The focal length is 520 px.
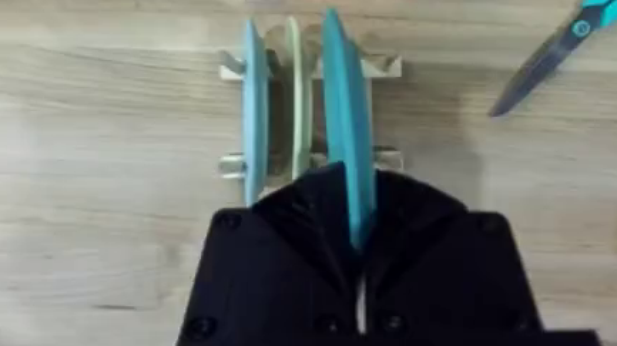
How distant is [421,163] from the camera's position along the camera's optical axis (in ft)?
1.23

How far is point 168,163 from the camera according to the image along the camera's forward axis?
0.38 metres

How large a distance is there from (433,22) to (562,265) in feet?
0.67

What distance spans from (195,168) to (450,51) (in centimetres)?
20.4

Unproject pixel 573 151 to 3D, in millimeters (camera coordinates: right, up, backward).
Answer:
(197, 16, -372)

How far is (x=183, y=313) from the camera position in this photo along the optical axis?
0.39 m

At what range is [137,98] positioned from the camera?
0.38m

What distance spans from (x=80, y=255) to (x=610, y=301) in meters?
0.39

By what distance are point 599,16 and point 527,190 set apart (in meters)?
0.14

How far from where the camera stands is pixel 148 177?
384 mm

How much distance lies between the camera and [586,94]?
1.212 feet

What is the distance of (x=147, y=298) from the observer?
0.39 m

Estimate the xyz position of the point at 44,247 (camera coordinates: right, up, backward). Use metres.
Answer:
(-0.184, -0.052, -0.388)

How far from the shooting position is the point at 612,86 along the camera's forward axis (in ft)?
1.21

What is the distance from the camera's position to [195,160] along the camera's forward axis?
382mm

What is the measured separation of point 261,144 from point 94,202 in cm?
17.4

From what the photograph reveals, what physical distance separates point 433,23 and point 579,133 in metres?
0.14

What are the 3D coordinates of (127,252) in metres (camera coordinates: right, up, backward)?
(-0.127, -0.056, -0.387)
